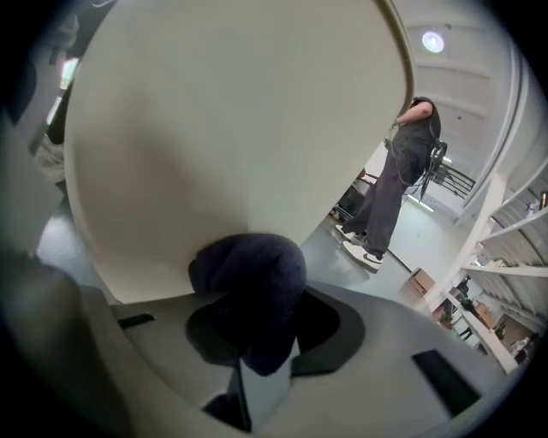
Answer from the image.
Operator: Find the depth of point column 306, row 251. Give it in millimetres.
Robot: 522 millimetres
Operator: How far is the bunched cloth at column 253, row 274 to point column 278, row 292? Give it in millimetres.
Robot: 18 millimetres
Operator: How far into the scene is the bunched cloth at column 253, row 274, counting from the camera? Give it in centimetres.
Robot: 6.9 centimetres
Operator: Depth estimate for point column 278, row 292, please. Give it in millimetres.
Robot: 60 millimetres
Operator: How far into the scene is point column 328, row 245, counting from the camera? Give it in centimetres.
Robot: 71.3 centimetres
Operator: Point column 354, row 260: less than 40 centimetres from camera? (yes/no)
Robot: No
